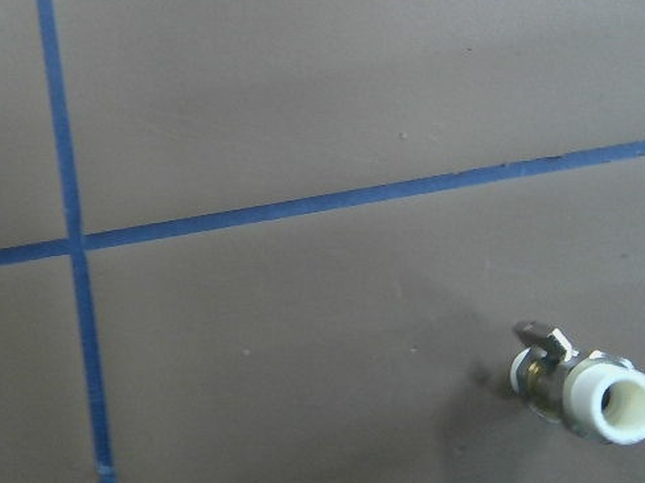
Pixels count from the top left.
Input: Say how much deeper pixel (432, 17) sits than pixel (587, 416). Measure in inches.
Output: 4 inches
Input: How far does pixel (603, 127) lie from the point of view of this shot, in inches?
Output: 15 inches
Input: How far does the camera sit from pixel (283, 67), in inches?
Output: 15 inches
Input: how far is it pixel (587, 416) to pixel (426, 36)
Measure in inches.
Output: 9 inches
